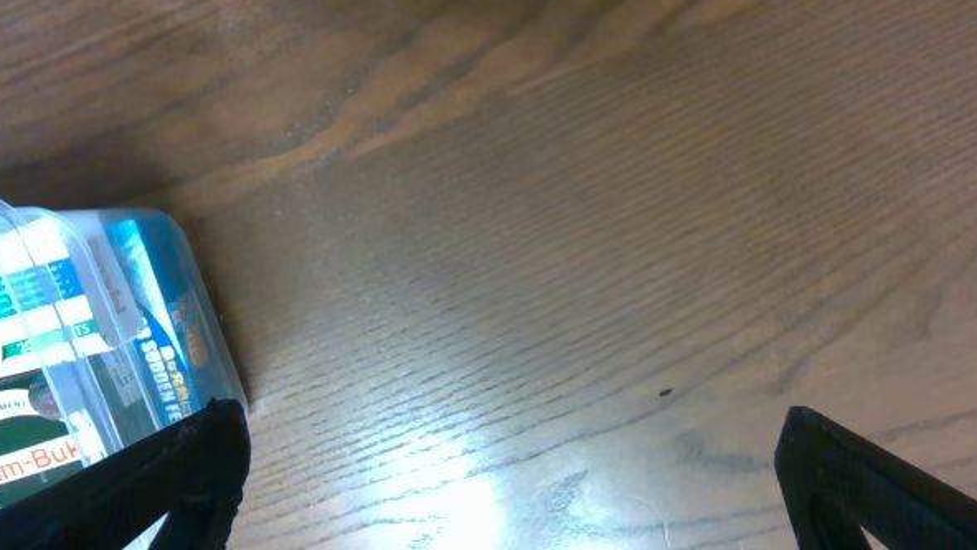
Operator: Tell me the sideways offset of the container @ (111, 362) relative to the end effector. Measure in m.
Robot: Left: 0.148 m
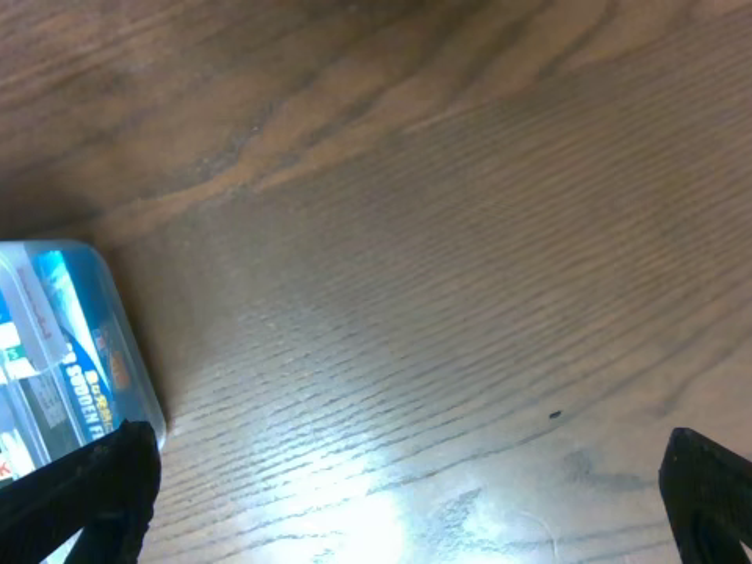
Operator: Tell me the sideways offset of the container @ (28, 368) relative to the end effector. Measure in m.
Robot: Left: 0.147 m
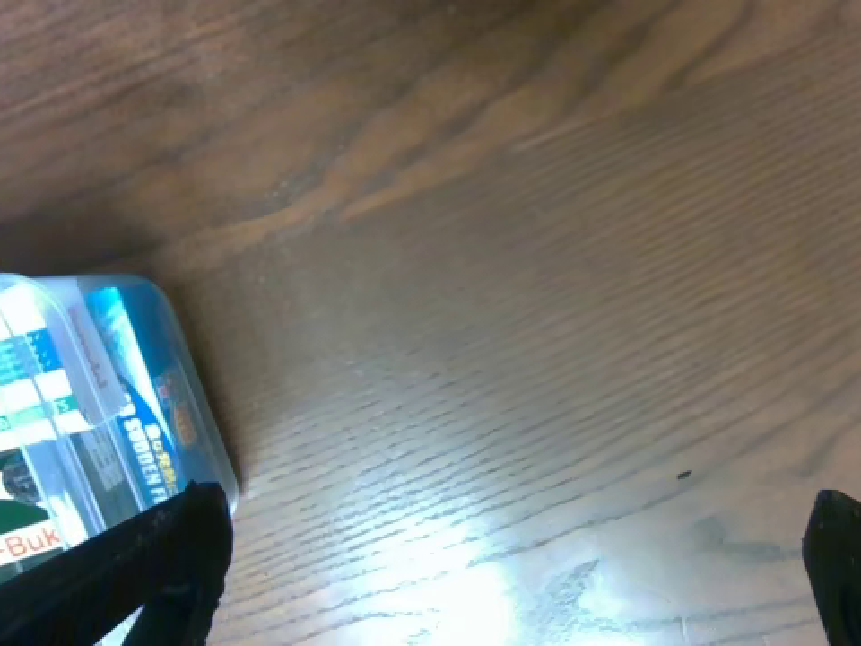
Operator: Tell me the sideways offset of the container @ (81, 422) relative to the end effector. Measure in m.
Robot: Left: 0.147 m
